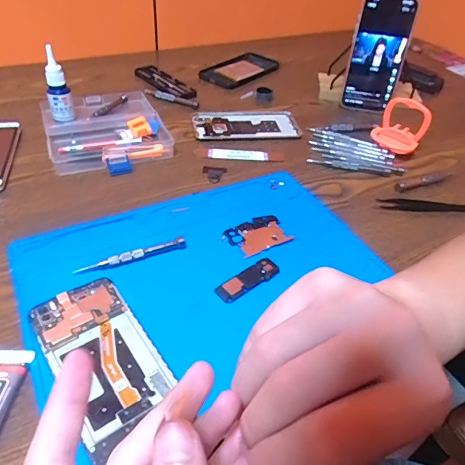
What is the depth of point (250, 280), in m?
0.373
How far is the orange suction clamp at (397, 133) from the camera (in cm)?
56.1
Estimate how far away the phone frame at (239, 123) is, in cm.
59.5
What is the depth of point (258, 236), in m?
0.420
